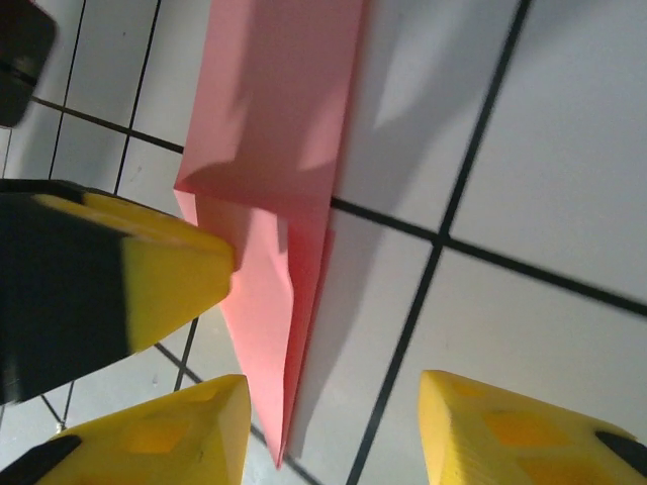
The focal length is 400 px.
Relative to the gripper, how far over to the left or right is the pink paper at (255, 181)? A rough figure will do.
Left 32 millimetres
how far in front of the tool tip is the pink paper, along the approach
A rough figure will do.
~99 millimetres
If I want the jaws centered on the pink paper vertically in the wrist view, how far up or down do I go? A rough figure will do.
Up 21 millimetres
